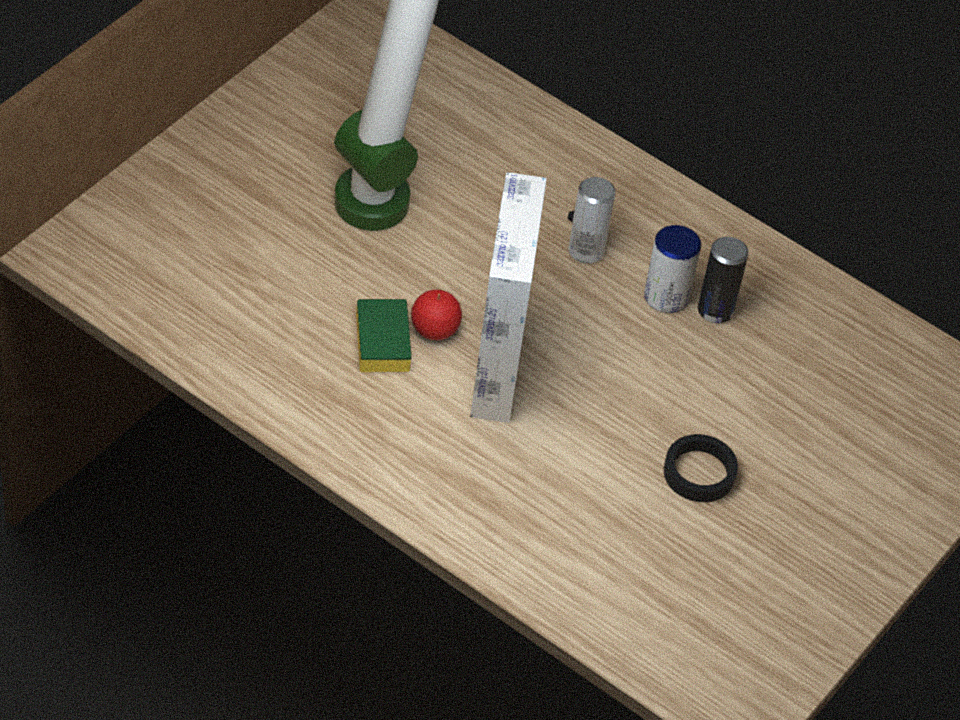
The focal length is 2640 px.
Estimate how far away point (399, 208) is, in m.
3.816
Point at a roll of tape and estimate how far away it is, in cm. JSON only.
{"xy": [705, 447], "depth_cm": 361.0}
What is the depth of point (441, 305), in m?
3.661
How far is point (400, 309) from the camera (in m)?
3.692
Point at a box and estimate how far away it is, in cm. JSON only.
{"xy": [507, 296], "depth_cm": 342.3}
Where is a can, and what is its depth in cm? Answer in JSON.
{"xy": [591, 220], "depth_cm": 374.9}
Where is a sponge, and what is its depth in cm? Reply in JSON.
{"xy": [383, 335], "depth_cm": 365.9}
